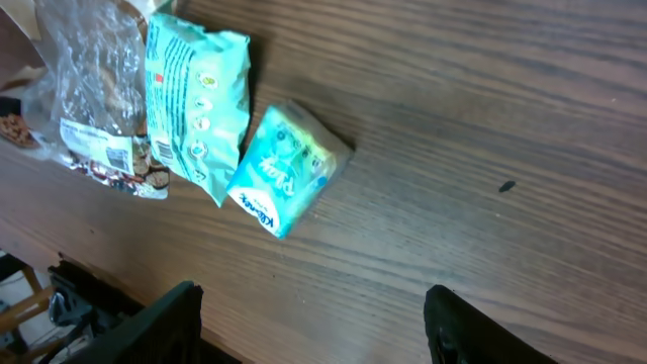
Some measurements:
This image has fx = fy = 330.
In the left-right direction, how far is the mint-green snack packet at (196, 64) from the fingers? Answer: Left: 6.7 cm
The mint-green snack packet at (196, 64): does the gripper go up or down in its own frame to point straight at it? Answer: Up
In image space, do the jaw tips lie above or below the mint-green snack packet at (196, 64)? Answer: Below
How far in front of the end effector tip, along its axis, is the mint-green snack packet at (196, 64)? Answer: About 11.2 cm
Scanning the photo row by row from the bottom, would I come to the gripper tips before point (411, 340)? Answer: No
